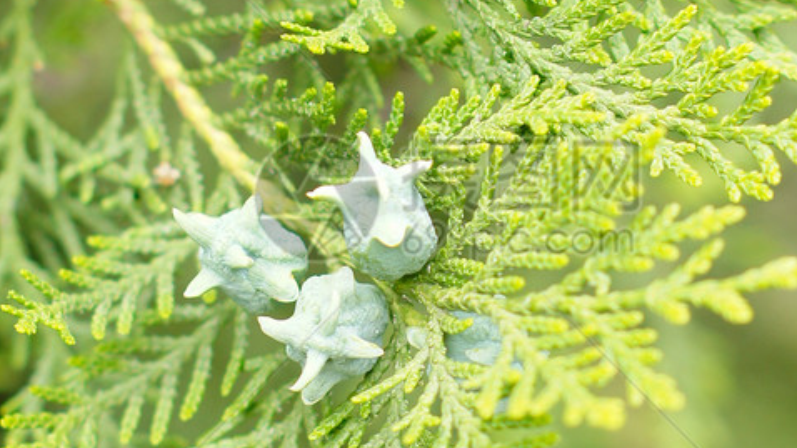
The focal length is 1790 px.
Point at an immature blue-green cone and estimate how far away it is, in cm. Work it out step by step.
Pixel: (384, 215)
Endpoints: (359, 134), (409, 273)
Size in the image = √((409 − 359)² + (273 − 134)²) = 148 px
Actual size ≈ 1.7 cm
Depth = focal length × actual size / size in the image = 1790 × 1.7 / 148 = 20.6 cm
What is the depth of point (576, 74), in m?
0.211
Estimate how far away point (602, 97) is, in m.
0.206
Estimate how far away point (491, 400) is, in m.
0.201
